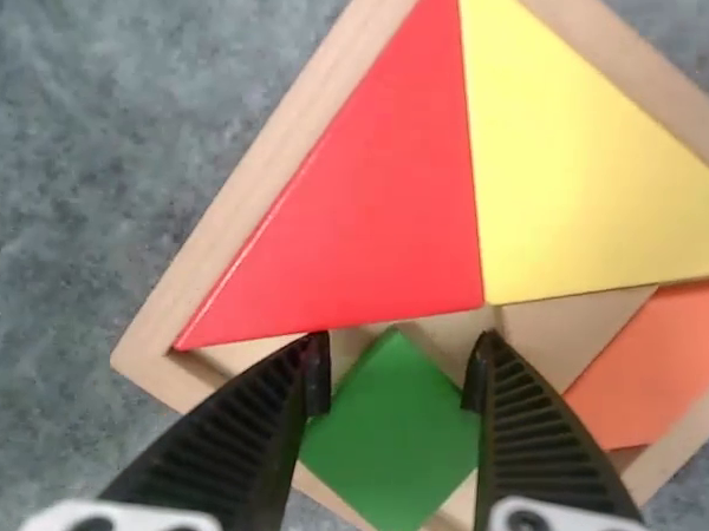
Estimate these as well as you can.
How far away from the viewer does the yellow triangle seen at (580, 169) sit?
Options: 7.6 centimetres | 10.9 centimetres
10.9 centimetres
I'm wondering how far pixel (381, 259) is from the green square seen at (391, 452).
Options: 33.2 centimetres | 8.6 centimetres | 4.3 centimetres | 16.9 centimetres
4.3 centimetres
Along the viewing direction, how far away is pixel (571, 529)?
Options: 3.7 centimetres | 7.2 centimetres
7.2 centimetres
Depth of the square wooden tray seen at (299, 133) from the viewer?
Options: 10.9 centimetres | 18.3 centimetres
10.9 centimetres
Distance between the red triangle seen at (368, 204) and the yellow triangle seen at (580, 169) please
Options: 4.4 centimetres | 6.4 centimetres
4.4 centimetres
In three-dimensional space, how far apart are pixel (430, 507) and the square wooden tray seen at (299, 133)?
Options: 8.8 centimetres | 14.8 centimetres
8.8 centimetres
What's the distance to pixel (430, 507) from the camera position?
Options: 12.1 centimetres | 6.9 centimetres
12.1 centimetres
